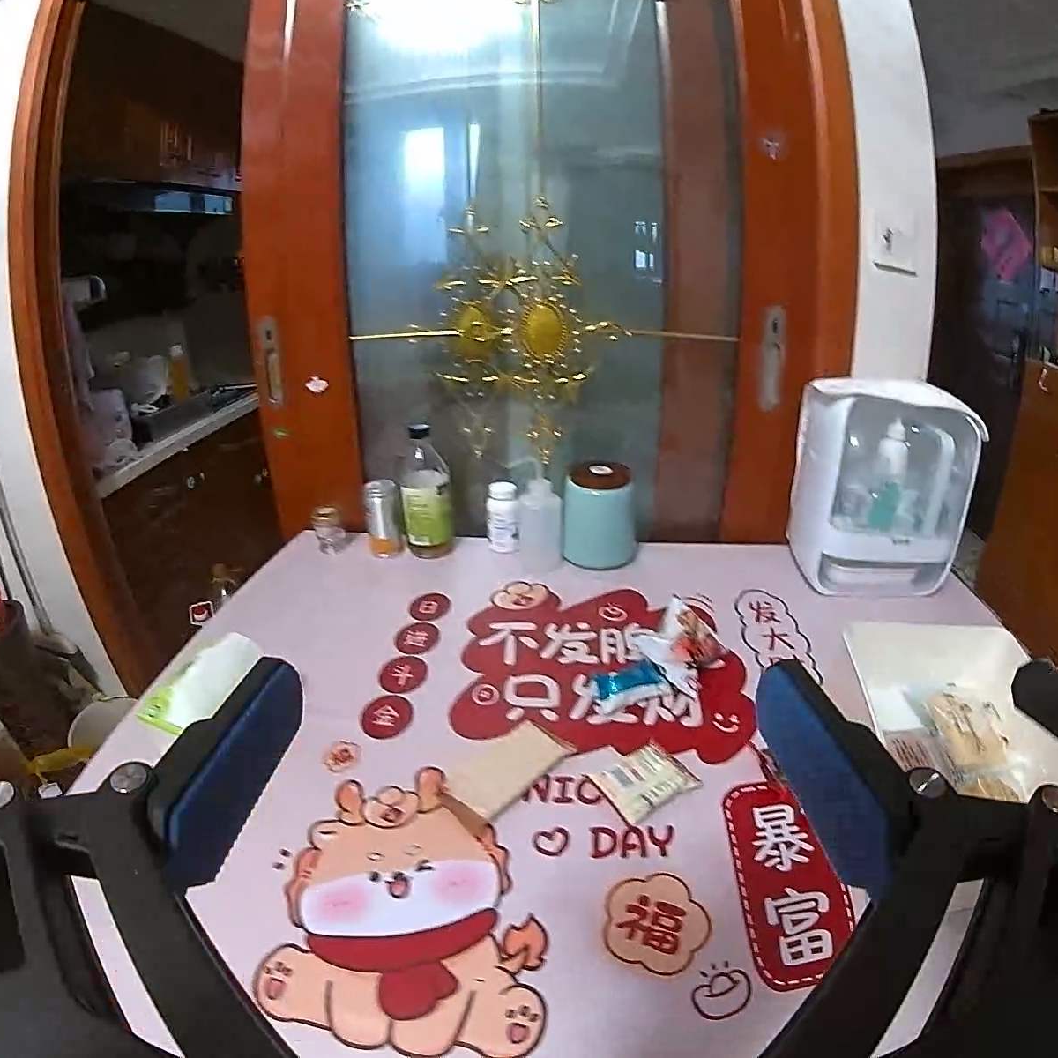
<question>Considering only the tan flat packet at (514,763) and the mint canister, is the mint canister in the foreground or the background?</question>
<answer>the background</answer>
<question>Relative to the tan flat packet at (514,763), does the mint canister belong to the foreground or the background of the shot?</question>
<answer>the background</answer>
<question>Suppose a camera move to centre the white dome-lidded organiser at (884,486) is too small. Which side of centre will the white dome-lidded organiser at (884,486) still be on, right or left?</question>
<answer>right</answer>
